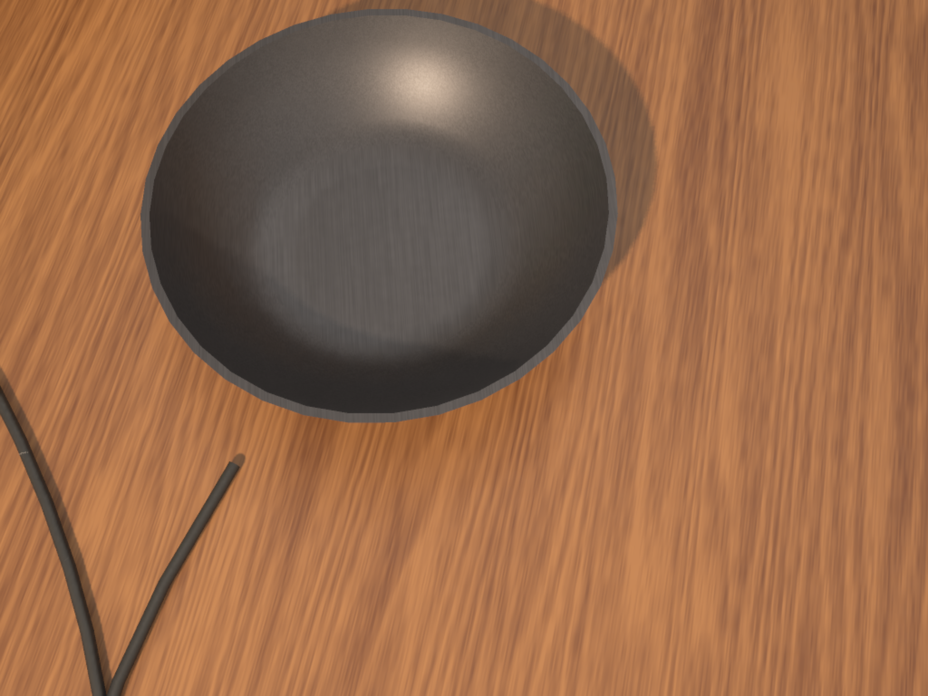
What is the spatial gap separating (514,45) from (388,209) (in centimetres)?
7.6

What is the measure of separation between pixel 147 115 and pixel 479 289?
15.6 cm

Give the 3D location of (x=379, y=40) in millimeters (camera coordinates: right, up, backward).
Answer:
(-32, 116, -357)

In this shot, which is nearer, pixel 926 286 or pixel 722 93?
pixel 926 286

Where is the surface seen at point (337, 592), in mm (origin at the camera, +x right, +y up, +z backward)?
(-41, -80, -310)

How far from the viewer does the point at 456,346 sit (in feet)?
1.096

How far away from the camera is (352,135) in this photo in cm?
36.9

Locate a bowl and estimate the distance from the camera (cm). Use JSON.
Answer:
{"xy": [379, 216], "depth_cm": 35.9}

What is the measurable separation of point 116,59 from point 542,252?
0.199 m

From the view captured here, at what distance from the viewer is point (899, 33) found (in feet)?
1.298

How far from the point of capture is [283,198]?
361 millimetres

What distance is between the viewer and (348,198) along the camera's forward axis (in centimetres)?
36.2

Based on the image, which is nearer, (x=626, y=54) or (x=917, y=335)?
(x=917, y=335)

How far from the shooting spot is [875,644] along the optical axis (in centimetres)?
30.3

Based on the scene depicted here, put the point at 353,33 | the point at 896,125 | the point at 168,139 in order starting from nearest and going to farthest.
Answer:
the point at 168,139 < the point at 353,33 < the point at 896,125

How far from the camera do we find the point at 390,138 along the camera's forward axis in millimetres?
370

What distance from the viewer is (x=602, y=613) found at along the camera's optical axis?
30.7 cm

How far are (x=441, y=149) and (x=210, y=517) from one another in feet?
0.533
